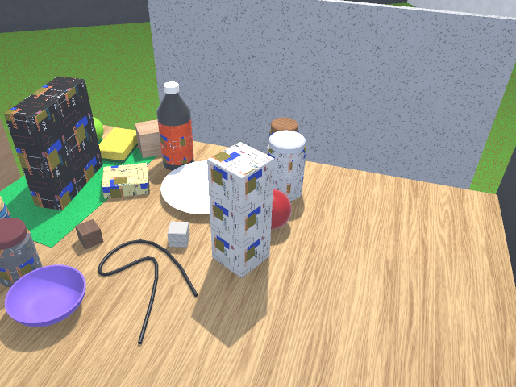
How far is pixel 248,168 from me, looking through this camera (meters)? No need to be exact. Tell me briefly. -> Around 0.66 m.
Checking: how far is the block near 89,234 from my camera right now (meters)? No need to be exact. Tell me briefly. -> 0.80 m.
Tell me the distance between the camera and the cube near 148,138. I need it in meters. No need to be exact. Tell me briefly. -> Looks like 1.03 m.
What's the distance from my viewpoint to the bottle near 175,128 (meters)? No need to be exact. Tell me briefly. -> About 0.95 m from the camera.
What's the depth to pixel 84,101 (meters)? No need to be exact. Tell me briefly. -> Somewhere near 0.91 m.
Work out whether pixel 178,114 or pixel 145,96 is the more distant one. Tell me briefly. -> Pixel 145,96 sits farther back.
